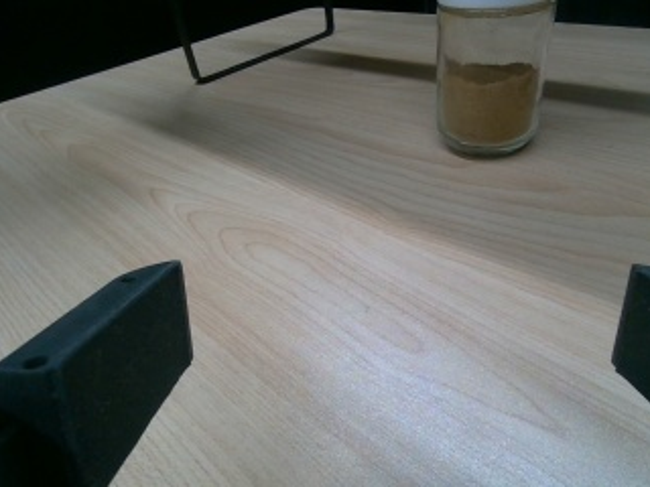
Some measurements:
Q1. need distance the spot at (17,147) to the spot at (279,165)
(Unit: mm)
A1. Roughly 319 millimetres.

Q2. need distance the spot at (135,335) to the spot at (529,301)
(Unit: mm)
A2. Roughly 217 millimetres.

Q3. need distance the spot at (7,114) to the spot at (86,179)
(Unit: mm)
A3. Roughly 288 millimetres.

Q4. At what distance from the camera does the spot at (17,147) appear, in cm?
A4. Roughly 51.3 centimetres.

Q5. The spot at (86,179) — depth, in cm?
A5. Roughly 42.8 centimetres.

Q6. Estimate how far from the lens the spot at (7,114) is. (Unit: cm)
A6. Roughly 61.0 centimetres.

